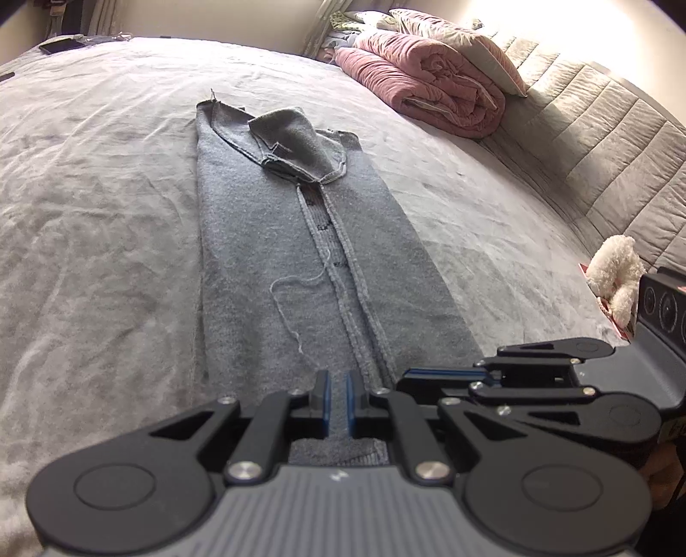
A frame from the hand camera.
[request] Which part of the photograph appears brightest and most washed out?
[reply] The wall at the upper right
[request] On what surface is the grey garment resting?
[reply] On a bed with a grey cover
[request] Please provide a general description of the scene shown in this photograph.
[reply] A grey buttoned knitted garment is laid out on a bed covered with a grey sheet, with folded bedding and a pillow near the quilted headboard. A fluffy white object lies at the right side of the bed. Dark gripper jaws occupy the foreground, and another dark gripper device is visible at the right.
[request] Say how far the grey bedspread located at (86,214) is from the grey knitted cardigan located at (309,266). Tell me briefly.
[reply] Best guess: 0.200 m.
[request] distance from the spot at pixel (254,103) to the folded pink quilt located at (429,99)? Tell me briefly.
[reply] approx 0.701 m
